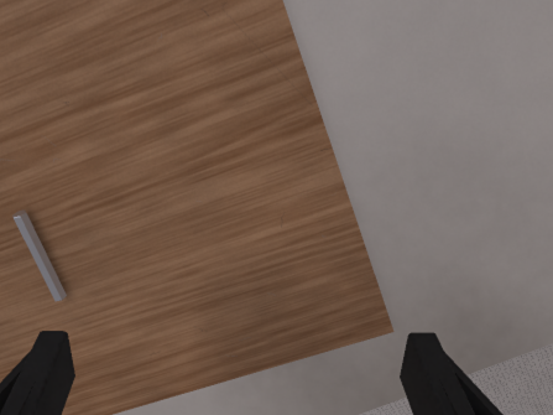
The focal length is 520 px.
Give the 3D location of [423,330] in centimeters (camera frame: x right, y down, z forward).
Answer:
(7.7, 6.4, 28.2)

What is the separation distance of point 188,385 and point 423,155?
17.4 centimetres

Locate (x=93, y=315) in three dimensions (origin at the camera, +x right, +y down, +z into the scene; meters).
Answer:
(-0.092, 0.054, 0.258)

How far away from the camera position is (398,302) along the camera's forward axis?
27.1 centimetres

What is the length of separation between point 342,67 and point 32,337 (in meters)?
0.201

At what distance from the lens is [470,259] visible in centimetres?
26.0

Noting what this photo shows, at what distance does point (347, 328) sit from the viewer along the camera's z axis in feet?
0.900

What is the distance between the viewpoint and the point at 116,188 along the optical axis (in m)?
0.223

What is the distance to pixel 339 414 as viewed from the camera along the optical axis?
311mm

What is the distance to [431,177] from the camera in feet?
0.773

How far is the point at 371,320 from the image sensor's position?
27.3 cm

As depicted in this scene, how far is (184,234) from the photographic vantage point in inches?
9.36

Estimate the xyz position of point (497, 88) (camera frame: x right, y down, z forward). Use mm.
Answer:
(89, -48, 217)

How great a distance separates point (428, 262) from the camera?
25.9 centimetres
